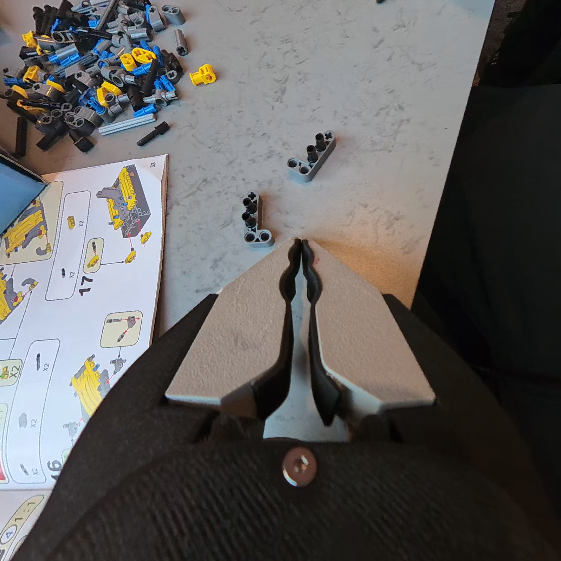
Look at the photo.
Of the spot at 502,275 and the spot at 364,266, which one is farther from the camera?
The spot at 502,275.

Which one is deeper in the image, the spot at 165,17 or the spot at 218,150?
The spot at 165,17.

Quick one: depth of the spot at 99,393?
Roughly 5.9 inches.

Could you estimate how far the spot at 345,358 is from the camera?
Roughly 2.9 inches.

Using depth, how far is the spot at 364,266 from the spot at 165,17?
Roughly 9.3 inches.

